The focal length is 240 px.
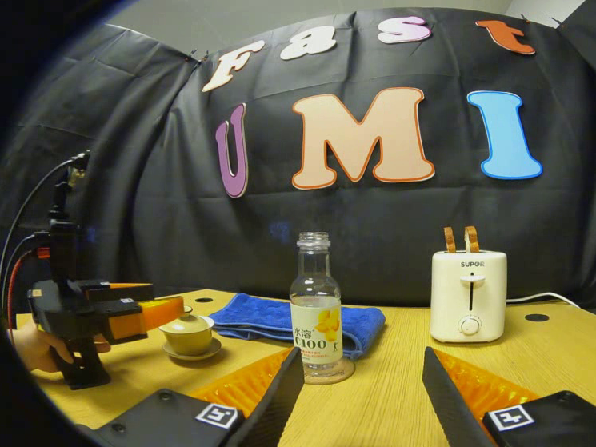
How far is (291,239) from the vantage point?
68.4 cm

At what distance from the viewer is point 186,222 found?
32.00 inches

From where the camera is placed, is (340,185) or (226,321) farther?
(340,185)

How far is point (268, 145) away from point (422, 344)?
70.5 cm

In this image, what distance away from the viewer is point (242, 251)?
0.767 m

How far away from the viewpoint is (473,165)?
0.447 m

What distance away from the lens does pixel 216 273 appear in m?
0.821

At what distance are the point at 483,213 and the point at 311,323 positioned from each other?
47.8cm

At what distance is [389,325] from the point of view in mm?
421

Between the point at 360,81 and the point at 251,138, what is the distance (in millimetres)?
389

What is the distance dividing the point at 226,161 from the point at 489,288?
820 millimetres

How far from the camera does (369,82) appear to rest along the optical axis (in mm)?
563

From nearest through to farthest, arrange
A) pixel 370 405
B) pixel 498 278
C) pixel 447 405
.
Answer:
1. pixel 447 405
2. pixel 370 405
3. pixel 498 278

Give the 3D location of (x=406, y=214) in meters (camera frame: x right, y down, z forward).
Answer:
(0.253, -0.028, 0.532)

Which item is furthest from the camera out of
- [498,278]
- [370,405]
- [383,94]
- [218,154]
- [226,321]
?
[218,154]

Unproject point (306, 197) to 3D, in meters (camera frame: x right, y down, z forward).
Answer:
(0.021, -0.081, 0.656)

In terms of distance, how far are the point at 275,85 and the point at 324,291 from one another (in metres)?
0.796

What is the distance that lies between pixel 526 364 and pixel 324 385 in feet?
0.927

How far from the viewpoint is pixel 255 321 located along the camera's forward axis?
0.403 metres

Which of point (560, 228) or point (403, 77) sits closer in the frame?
point (560, 228)

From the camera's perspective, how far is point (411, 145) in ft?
1.704

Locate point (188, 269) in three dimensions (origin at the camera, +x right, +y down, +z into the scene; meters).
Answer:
(-0.442, 0.173, 0.844)

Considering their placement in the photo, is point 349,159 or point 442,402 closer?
point 442,402
